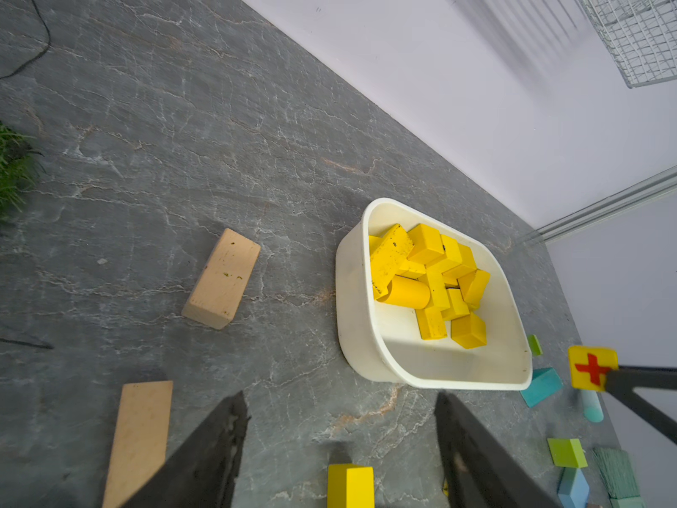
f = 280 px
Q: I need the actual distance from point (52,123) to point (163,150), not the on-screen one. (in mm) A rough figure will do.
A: 68 millimetres
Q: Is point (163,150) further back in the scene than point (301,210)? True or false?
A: false
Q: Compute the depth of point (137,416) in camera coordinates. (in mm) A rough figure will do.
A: 153 millimetres
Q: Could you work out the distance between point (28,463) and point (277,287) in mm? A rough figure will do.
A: 163 millimetres
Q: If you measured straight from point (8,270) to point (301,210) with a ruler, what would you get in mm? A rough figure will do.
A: 213 millimetres
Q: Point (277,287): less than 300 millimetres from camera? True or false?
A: true
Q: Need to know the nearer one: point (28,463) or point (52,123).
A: point (28,463)
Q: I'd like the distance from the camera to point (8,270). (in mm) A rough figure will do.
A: 156 millimetres
